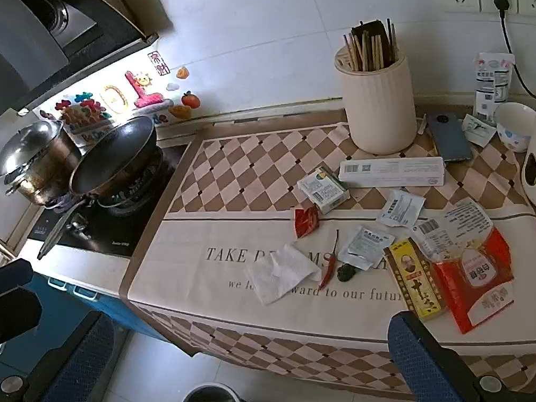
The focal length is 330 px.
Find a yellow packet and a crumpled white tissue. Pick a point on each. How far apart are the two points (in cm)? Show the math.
Yellow packet: pixel (416, 283), depth: about 52.0 cm
Crumpled white tissue: pixel (284, 272), depth: about 61.6 cm
Difference across the image: about 22.5 cm
Depth difference = 61.6 - 52.0 = 9.6 cm
Total distance = sqrt(difference across the image^2 + depth difference^2) = sqrt(22.5^2 + 9.6^2) = 24.5 cm
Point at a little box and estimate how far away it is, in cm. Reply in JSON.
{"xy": [323, 189], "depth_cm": 68.8}
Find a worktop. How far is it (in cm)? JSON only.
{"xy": [371, 339], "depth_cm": 49.6}
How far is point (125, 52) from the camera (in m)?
0.757
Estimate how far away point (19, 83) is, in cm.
77.6
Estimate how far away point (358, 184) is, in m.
0.677
